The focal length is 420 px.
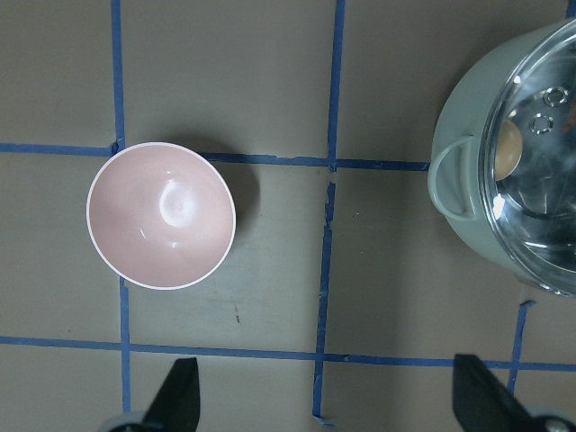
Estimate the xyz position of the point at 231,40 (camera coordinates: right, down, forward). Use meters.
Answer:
(-0.063, -0.190, 0.446)

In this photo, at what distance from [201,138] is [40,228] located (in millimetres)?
218

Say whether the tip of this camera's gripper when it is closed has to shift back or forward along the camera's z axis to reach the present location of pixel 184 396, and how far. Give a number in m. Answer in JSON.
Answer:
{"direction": "back", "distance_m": 0.034}

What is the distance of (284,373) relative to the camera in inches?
20.37

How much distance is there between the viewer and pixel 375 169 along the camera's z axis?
0.469m

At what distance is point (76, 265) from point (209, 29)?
0.311 m

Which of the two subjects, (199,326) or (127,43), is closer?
(127,43)

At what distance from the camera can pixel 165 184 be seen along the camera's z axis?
0.462 m

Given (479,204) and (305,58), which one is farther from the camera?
(305,58)

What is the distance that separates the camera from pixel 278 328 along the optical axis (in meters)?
0.507

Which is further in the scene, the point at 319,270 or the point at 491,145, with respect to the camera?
the point at 319,270

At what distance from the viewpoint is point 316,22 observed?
441 mm

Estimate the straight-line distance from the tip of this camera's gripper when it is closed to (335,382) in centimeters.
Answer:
39.0

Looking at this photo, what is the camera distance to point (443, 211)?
1.162ft

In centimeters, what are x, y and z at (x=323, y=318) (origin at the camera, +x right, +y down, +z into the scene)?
(4.0, 12.1, 50.3)

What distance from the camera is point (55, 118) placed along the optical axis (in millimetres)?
464

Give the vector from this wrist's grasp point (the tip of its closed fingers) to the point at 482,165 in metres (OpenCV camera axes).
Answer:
(0.142, -0.100, 0.175)

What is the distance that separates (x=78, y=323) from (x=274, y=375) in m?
0.249

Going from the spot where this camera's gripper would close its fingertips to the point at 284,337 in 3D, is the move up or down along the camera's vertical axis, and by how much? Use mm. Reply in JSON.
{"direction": "down", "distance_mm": 88}

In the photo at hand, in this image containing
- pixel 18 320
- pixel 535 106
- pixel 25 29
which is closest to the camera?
pixel 535 106

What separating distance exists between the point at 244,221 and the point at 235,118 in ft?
0.384

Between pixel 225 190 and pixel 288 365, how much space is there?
239 mm

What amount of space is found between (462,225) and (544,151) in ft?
0.424

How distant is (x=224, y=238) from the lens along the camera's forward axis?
1.463ft

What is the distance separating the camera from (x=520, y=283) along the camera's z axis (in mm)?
491

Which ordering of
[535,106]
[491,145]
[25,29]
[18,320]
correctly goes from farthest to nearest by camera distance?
[18,320], [25,29], [535,106], [491,145]

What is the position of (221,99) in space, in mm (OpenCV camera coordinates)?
(-75, -130, 458)
